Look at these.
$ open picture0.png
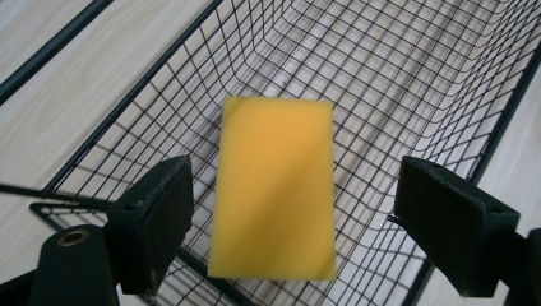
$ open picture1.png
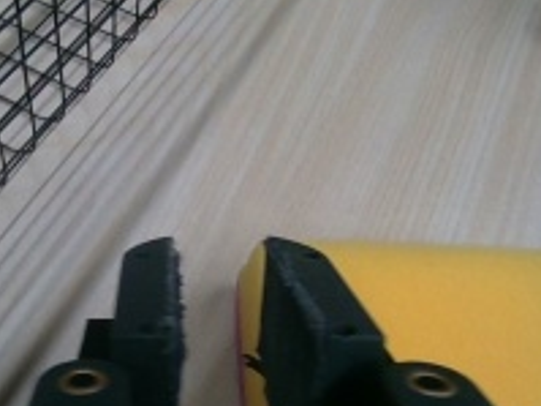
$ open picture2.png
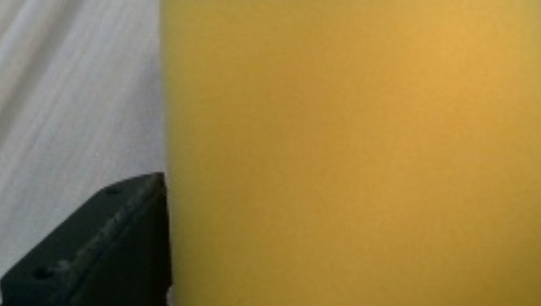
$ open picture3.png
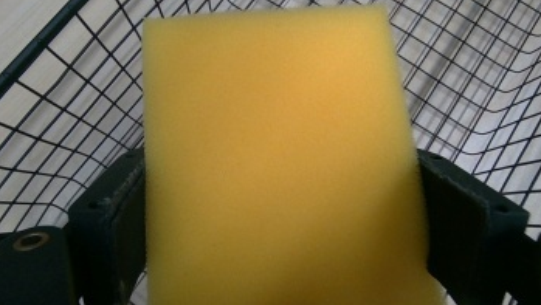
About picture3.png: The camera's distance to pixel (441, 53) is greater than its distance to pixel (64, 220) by 29 mm.
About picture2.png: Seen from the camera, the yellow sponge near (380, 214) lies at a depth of 77 mm.
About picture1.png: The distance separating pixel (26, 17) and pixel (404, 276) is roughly 141 mm.
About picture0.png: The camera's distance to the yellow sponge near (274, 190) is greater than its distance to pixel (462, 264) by 90 mm.
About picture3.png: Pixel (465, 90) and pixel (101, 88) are 184 mm apart.
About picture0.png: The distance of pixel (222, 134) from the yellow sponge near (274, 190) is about 47 mm.
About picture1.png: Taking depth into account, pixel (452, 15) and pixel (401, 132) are 65 mm apart.
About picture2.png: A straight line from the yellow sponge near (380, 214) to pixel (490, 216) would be 17 mm long.
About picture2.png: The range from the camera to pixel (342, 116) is 81 mm.
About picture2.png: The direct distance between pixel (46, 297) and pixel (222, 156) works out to 32 mm.
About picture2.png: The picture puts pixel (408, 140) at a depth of 79 mm.
